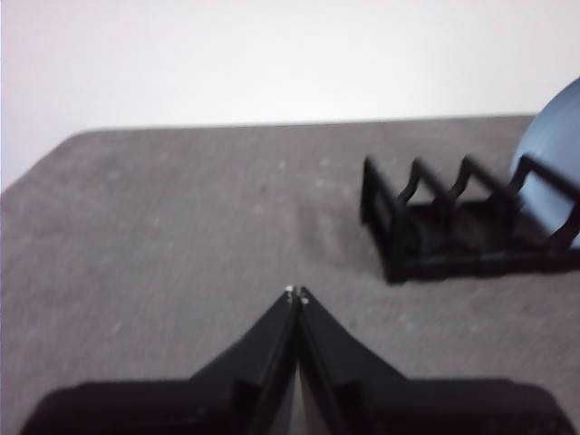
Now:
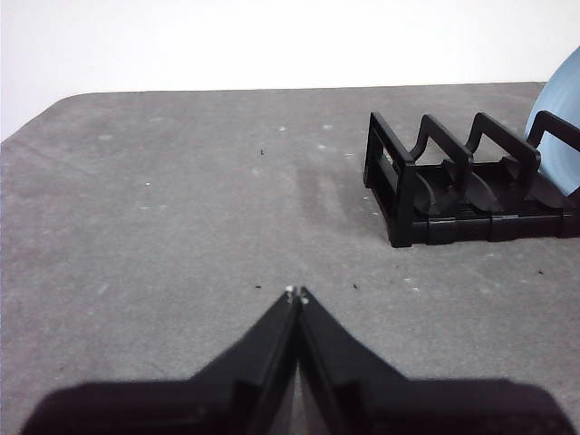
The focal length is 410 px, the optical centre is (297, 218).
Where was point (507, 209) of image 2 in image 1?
[494, 248]
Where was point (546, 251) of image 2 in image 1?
[531, 287]
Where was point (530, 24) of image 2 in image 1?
[517, 62]
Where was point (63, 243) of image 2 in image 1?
[78, 282]
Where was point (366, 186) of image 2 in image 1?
[362, 222]
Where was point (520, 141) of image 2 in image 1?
[502, 185]
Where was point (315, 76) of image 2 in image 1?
[314, 112]
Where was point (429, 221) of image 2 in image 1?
[420, 260]
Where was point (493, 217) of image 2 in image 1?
[481, 256]
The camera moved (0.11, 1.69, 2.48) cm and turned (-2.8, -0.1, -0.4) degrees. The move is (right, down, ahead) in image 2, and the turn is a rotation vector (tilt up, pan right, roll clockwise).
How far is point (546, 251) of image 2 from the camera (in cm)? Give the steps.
In image 1: (531, 287)
Lens distortion: small
Corrected for the turn = (531, 287) rotated by (2.8, 0.1, 0.4) degrees = (530, 268)
Shift in y = 268 - 251 = 17 px
Pixels from centre = 268 - 218 = 50 px
Depth = (focal length * move down - pixels from centre * move ahead) / shift = (410 * 1.69 - 50 * 2.48) / 17 = (692.9 - 124) / 17 = 568.9 / 17 = 33.5 cm
